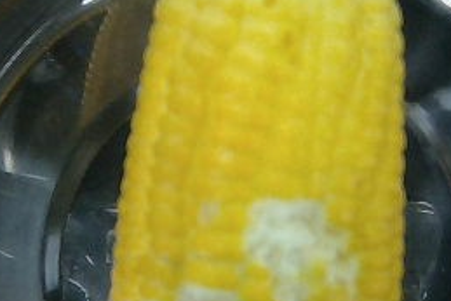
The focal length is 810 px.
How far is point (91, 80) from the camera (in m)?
0.228
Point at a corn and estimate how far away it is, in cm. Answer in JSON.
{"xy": [256, 284], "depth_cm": 12.2}
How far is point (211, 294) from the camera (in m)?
0.123
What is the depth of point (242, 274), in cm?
12.2
